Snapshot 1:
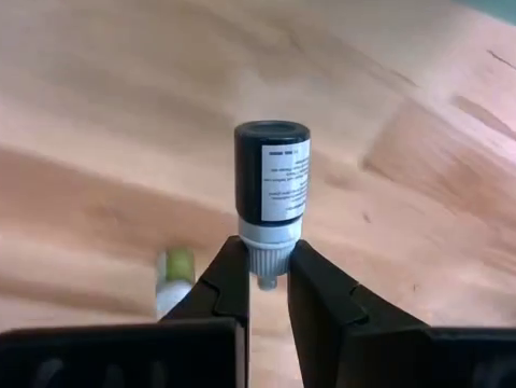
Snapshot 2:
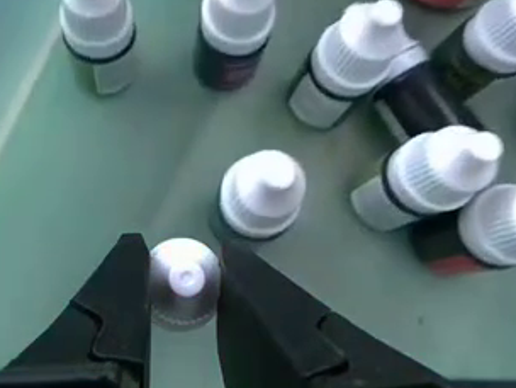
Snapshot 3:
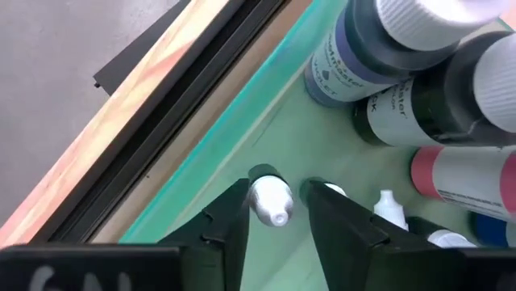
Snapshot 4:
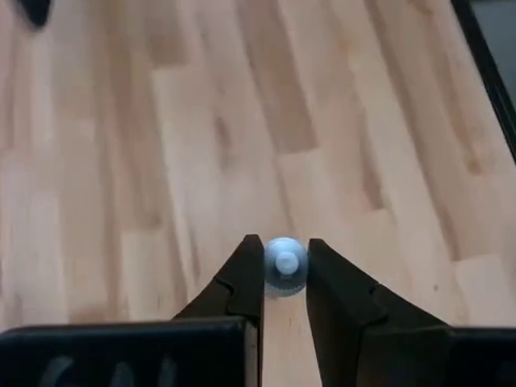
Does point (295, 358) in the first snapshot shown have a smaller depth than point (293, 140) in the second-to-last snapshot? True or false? False.
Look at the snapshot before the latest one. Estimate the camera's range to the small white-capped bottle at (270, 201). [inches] About 4.0 in.
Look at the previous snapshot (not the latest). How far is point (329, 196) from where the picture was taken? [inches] About 3.4 in.
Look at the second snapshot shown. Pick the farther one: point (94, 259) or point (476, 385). Point (94, 259).
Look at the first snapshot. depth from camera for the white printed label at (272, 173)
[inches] About 3.4 in.
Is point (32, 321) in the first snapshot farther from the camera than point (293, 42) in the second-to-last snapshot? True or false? True.
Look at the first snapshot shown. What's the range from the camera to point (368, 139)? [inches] About 6.4 in.
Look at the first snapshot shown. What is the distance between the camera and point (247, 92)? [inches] About 5.4 in.
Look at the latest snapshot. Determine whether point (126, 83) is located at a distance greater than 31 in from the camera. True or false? False.
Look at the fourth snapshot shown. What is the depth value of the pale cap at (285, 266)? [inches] About 3.8 in.
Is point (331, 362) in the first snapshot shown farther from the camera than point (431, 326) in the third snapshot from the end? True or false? False.
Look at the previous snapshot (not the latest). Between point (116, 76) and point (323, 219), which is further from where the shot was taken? Point (116, 76).
